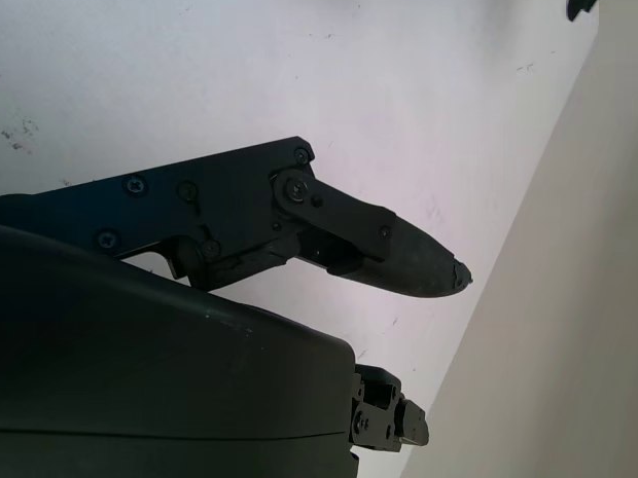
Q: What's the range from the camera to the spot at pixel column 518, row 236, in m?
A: Around 0.588 m.
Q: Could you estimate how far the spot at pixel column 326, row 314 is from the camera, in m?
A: Around 0.313 m.
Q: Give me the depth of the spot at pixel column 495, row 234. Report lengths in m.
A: Around 0.542 m.
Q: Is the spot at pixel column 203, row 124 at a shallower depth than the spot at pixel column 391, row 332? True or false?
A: True.
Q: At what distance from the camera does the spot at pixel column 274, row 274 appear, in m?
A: Around 0.264 m.
